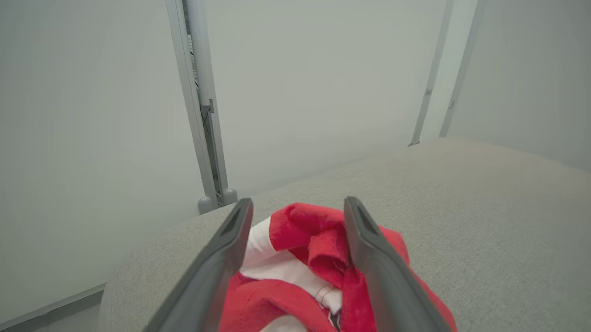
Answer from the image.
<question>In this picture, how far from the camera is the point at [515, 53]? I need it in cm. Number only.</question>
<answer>72.5</answer>
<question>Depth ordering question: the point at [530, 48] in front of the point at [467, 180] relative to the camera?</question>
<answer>No.</answer>
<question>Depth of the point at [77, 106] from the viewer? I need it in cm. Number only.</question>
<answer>34.9</answer>
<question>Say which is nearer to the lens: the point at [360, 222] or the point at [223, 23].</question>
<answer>point at [360, 222]</answer>
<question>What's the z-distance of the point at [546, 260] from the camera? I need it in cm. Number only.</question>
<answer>24.6</answer>
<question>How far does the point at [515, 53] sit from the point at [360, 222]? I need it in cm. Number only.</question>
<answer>106.2</answer>
